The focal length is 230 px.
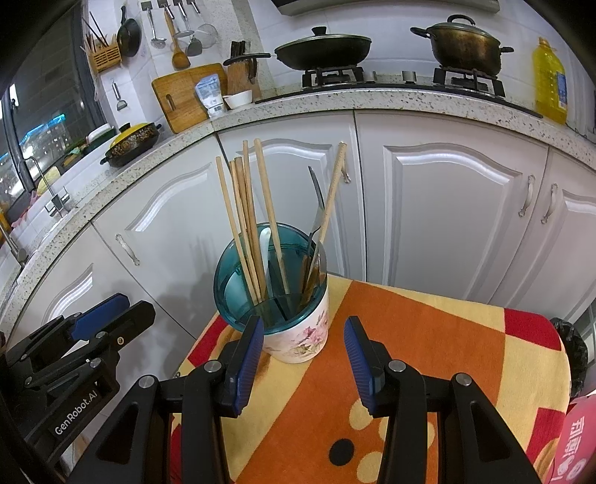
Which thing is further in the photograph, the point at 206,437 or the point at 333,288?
the point at 333,288

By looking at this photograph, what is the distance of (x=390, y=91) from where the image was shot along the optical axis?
1.030ft

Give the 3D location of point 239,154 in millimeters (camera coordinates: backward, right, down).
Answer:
(-651, -193, -349)

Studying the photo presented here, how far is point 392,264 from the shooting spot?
2.214ft

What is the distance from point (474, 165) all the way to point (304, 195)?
0.47m

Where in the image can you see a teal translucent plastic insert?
[289,314]

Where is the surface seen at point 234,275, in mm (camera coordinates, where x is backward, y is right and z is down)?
(-261, -77, 13)

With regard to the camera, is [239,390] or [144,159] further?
[144,159]

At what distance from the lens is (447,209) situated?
0.45 meters

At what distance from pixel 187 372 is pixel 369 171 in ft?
1.82

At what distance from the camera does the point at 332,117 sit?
17.02 inches

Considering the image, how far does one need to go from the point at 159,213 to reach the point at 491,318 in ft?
2.52

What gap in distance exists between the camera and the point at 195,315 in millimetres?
731

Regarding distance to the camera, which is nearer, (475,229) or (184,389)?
(184,389)

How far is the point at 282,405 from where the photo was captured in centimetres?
24.6

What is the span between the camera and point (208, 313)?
30.94 inches

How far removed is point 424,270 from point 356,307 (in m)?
0.42

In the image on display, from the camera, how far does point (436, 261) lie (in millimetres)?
570
